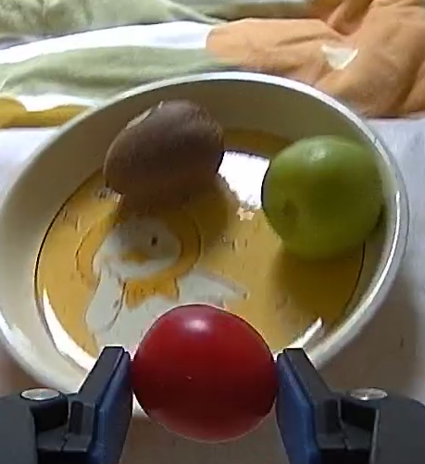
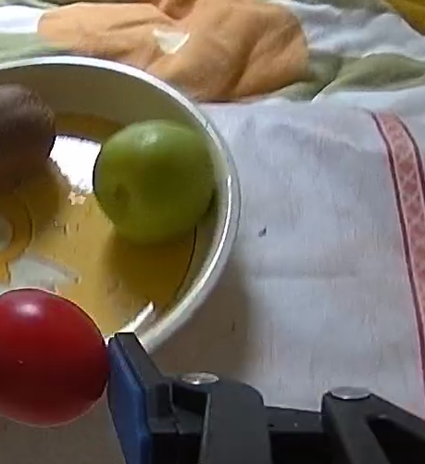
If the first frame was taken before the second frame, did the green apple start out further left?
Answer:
no
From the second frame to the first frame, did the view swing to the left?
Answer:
yes
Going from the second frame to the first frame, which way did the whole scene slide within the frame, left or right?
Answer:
right
